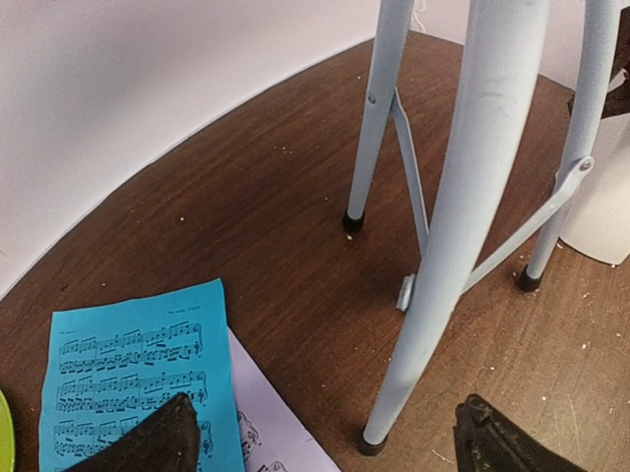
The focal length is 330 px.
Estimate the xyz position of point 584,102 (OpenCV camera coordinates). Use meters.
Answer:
(0.112, -0.061, 0.103)

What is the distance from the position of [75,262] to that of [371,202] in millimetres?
345

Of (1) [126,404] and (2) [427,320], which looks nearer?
(2) [427,320]

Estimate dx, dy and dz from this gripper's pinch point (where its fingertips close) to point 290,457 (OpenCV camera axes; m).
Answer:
(-0.023, 0.091, 0.100)

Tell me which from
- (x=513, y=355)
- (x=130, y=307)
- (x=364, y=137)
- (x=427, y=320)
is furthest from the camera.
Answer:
(x=130, y=307)

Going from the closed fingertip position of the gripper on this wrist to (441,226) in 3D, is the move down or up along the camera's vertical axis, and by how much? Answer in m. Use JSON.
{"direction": "up", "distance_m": 0.057}

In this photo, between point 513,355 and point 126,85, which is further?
point 126,85

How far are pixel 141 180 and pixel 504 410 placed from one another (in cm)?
46.1

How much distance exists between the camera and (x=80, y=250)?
32.7 cm

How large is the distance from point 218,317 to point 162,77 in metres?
0.330

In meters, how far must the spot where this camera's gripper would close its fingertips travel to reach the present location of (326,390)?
0.138

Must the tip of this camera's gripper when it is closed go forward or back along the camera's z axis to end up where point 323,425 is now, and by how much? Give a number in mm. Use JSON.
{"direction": "forward", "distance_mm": 114}

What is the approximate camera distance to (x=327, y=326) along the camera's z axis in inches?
9.83

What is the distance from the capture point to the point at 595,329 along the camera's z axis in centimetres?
21.4

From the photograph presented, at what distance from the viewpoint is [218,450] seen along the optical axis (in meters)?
0.197

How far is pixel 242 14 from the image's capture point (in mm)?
393

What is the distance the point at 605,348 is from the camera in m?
0.203

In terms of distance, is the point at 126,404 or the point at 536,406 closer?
the point at 536,406

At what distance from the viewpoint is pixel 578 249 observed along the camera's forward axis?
257mm

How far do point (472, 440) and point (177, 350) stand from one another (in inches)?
9.24

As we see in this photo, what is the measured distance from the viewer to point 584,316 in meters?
0.223

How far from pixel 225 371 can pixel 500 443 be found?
8.29 inches

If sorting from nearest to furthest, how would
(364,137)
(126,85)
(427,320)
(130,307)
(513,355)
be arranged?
(427,320), (364,137), (513,355), (130,307), (126,85)

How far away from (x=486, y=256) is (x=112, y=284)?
0.363 meters

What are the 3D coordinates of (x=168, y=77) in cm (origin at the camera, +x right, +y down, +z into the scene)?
(-20.8, -22.7, 37.5)

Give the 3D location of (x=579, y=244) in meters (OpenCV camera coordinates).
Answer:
(0.245, -0.001, 0.253)

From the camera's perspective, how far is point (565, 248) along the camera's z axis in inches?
10.34
